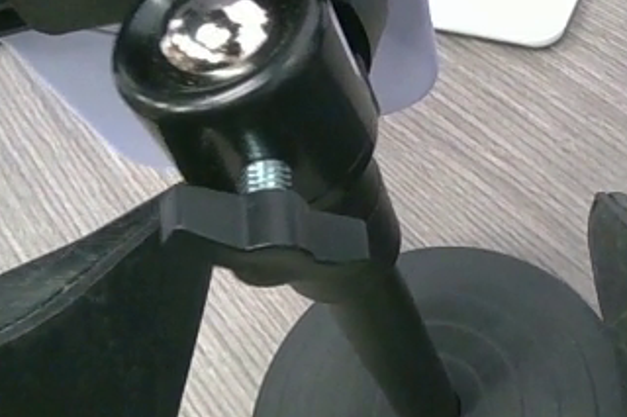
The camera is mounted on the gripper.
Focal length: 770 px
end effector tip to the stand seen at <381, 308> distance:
2.0 cm.
